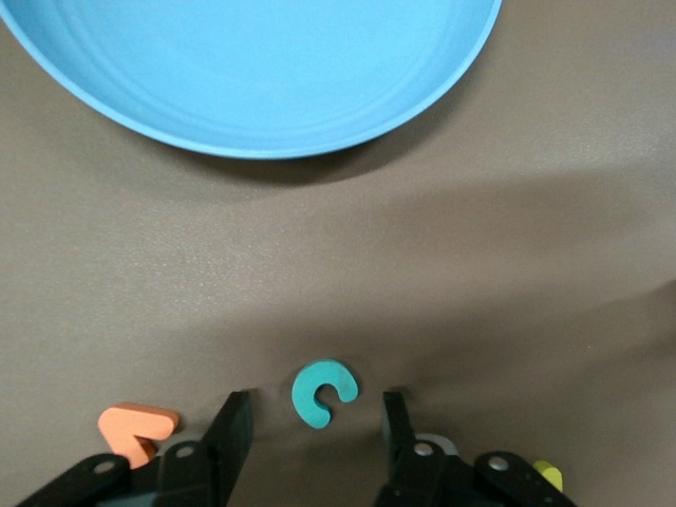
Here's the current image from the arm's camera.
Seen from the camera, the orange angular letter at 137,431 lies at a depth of 0.15 meters.
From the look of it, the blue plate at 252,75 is 0.17 meters from the camera.
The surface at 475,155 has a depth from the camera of 0.18 meters.
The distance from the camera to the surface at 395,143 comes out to 0.17 meters.
